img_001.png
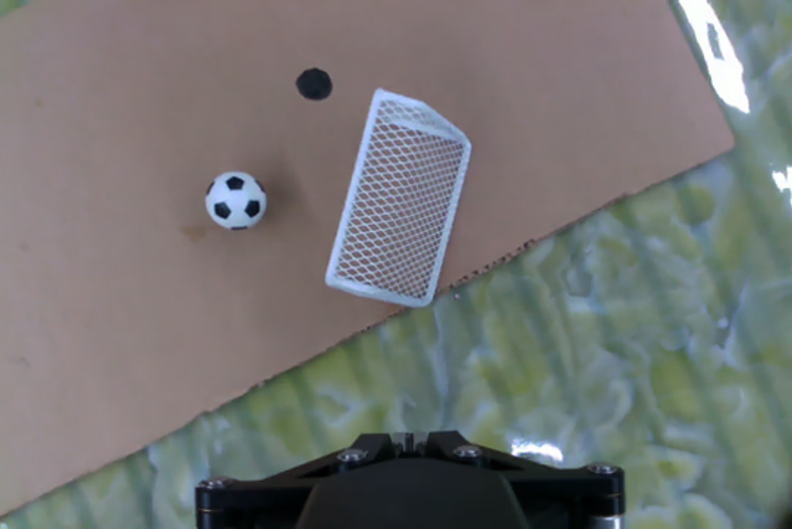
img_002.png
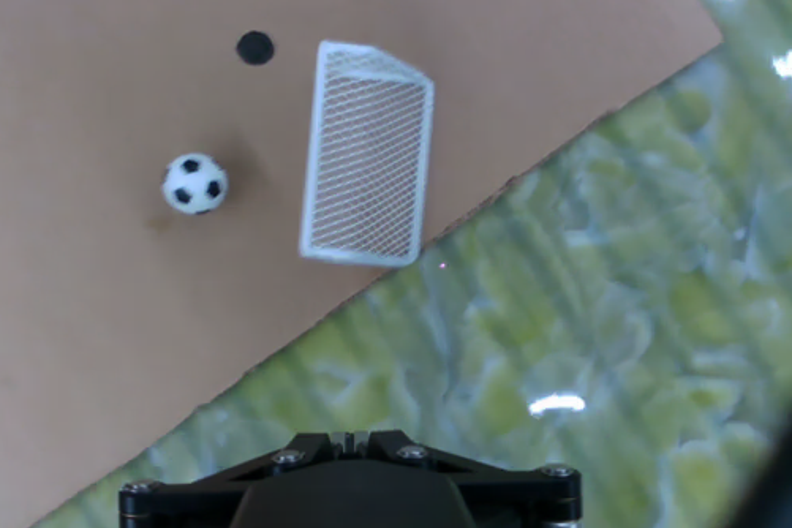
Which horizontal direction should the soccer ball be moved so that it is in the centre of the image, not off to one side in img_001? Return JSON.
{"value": "right"}

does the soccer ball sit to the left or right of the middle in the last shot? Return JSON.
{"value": "left"}

